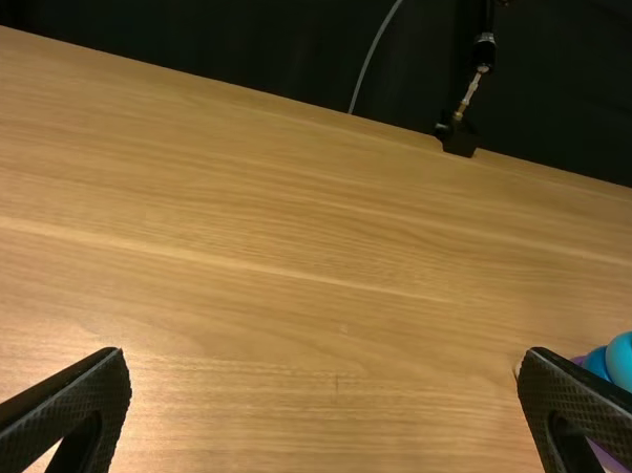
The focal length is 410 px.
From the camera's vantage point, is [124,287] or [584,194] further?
[584,194]

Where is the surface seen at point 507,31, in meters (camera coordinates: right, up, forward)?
(0.297, 0.318, 0.627)

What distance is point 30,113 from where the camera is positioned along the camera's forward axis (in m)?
0.39

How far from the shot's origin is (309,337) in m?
0.28

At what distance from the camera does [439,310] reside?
330mm

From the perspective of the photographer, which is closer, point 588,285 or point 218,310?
point 218,310

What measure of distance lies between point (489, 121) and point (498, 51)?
0.11 meters

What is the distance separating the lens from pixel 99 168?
35.2 cm

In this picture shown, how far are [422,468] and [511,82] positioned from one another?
0.65 m

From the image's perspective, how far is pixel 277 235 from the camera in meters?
0.35

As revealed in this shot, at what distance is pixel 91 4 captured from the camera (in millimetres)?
575

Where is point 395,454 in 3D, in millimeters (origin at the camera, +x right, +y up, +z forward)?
(44, -122, 229)

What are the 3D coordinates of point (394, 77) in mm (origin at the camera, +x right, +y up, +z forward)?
(122, 249, 636)

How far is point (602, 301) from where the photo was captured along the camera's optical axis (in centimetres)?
40.2

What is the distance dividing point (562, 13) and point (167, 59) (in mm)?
603

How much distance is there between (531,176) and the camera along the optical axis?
607mm

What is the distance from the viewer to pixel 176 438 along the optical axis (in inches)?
8.09

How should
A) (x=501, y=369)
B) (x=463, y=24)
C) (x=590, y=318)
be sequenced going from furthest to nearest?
(x=463, y=24)
(x=590, y=318)
(x=501, y=369)

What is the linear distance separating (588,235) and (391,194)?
266 mm

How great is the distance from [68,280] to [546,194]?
0.58m

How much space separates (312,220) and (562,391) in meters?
0.31

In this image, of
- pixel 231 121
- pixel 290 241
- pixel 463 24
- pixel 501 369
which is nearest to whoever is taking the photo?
pixel 501 369

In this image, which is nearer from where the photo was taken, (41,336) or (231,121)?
(41,336)
